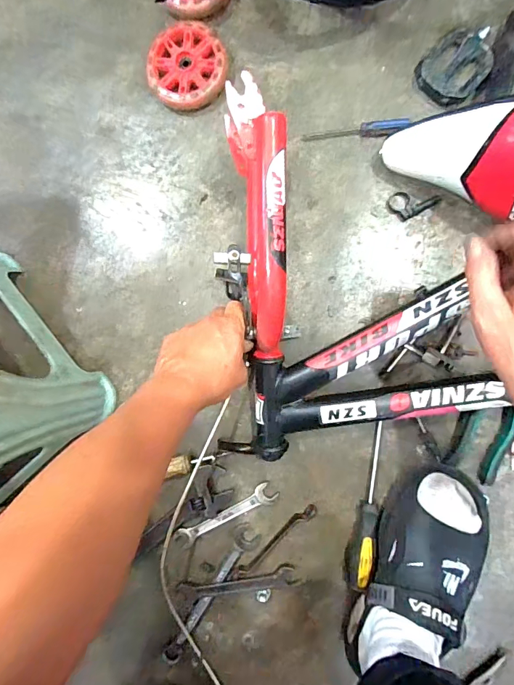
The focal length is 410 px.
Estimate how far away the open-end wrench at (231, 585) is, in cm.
52.6
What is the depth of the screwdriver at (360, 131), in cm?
49.7
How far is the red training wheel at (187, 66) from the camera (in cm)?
51.4
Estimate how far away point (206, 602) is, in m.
0.526
